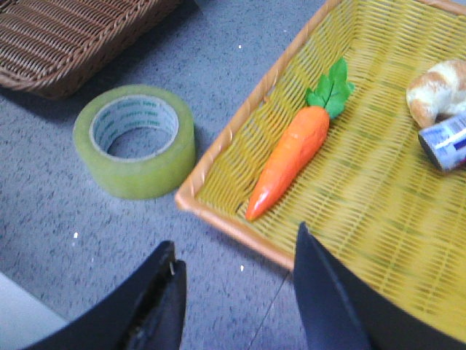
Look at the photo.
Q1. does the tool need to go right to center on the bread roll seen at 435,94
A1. yes

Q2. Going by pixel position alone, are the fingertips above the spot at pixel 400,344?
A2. yes

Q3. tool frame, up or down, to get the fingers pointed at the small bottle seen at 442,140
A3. down

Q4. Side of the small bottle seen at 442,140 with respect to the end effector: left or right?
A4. right

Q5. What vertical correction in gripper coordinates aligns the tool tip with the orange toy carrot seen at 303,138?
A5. 24 mm down

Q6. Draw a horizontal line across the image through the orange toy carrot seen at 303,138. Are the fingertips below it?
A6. yes

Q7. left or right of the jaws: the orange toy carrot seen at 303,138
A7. right

